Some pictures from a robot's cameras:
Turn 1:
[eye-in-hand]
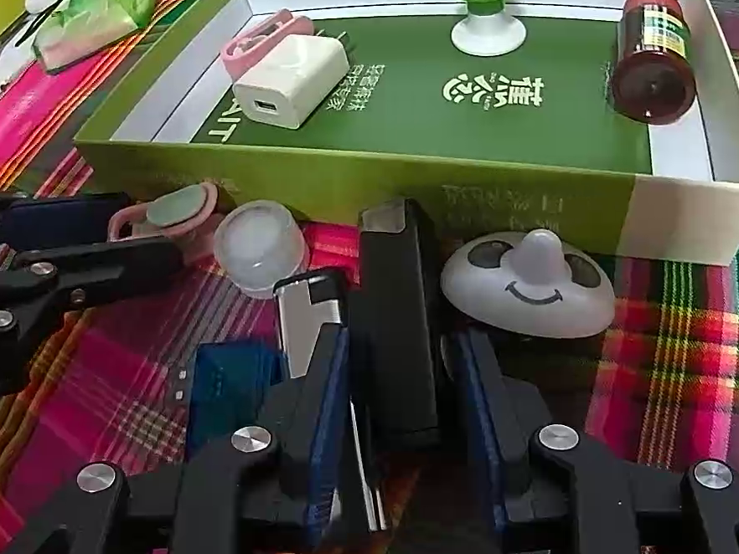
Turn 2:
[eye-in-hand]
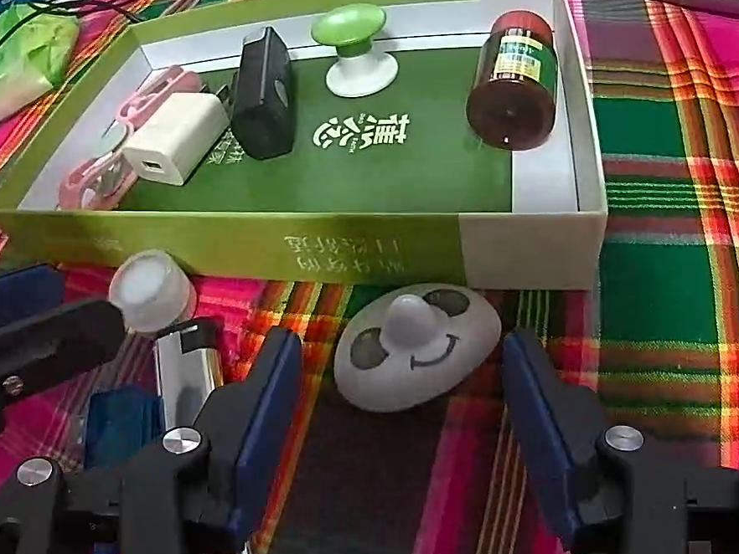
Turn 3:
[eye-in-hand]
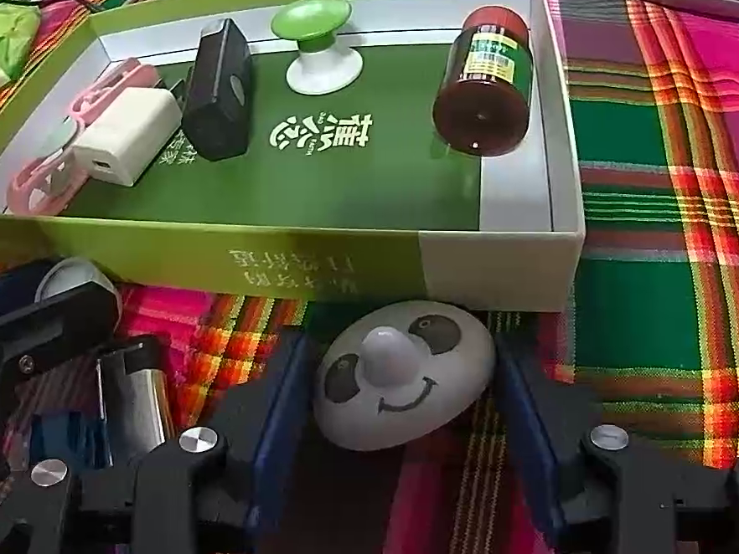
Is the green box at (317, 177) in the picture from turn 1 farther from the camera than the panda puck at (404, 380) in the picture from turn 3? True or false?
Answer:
true
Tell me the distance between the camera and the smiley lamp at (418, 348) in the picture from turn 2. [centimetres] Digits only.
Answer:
12.0
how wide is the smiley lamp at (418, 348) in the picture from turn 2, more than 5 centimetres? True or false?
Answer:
false
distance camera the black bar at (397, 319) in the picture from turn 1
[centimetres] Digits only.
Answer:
11.5
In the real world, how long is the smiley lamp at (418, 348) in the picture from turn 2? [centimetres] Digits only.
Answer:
4.4
